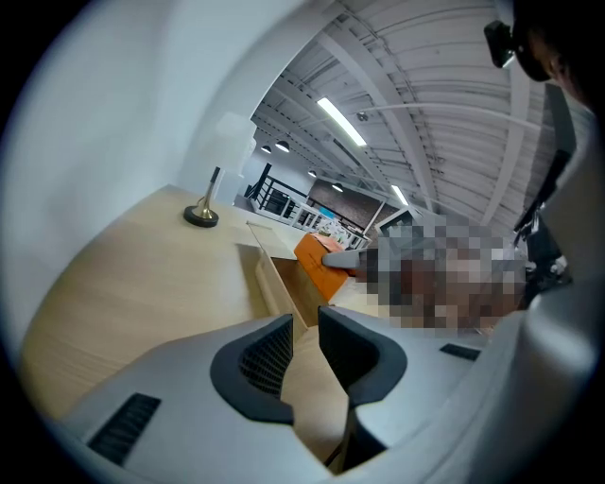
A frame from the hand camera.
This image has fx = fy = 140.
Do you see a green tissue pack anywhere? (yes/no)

No.

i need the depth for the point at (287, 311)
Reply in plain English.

Approximately 24.0 centimeters.

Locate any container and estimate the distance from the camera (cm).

(273, 285), 29.3 centimeters

